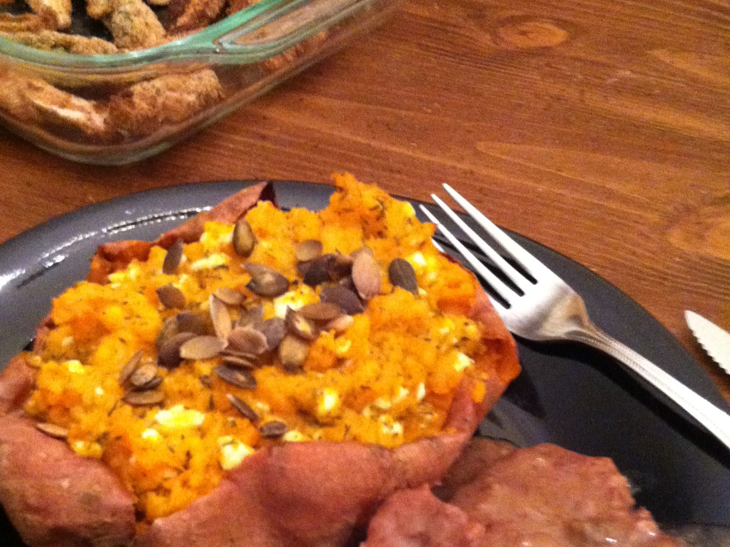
sensor-to-fork tines at <487, 248> distance - 42.4 cm
the twice baked sweet potato at <240, 391> observed depth - 35.6 cm
measured depth of the mashed sweet potato filling at <314, 401> - 35.4 cm
distance from camera to the surface at <526, 169> - 50.5 cm
